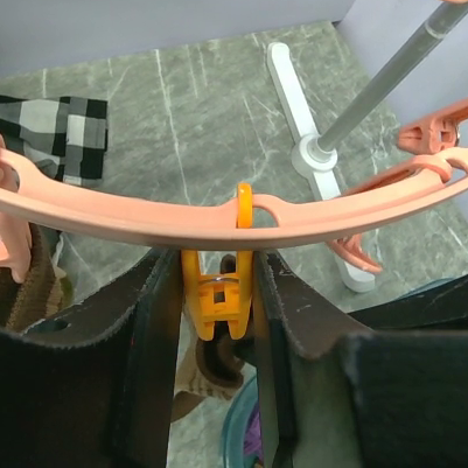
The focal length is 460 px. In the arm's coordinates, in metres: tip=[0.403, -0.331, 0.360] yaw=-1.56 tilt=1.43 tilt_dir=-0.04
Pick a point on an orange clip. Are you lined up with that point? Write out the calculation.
Orange clip: pixel (218, 298)
Spot straight below the gripper: (220, 245)
Gap right in the picture ≈ 0.000 m
Gap up in the picture ≈ -0.018 m
Picture right, in the arm's axes = (cos(yaw), sin(yaw)) = (cos(-1.56), sin(-1.56)) = (0.011, -1.000)
Picture up, in the arm's axes = (-sin(yaw), cos(yaw)) = (1.000, 0.011)
Move = gap right * picture right + gap up * picture up = 0.000 * (0.011, -1.000) + (-0.018) * (1.000, 0.011) = (-0.018, 0.000) m
New position = tip + move = (0.403, -0.331) + (-0.018, 0.000) = (0.385, -0.331) m
Distance to move = sqrt((-0.018)^2 + 0.000^2) = 0.018 m
Lined up (within 0.02 m)? 0.018 < 0.02, so yes
